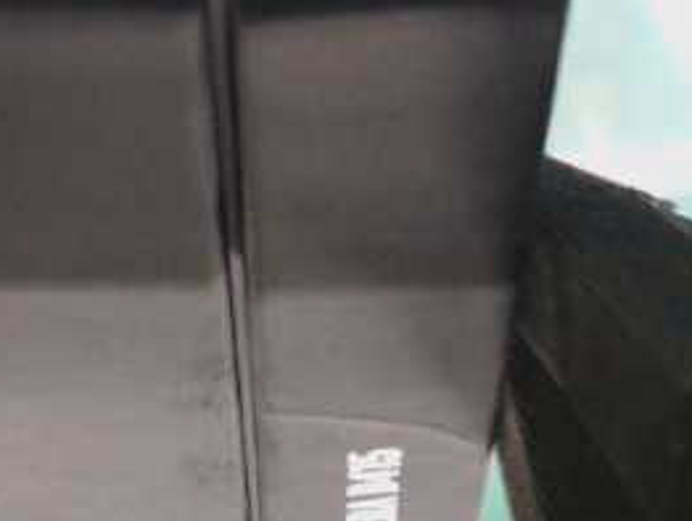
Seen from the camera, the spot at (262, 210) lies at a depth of 11 centimeters.
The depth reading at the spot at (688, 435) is 11 centimeters.
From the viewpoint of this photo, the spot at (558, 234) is 13 centimeters away.
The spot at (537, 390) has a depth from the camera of 14 centimeters.
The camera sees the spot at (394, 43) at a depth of 10 centimeters.
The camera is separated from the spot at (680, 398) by 11 centimeters.
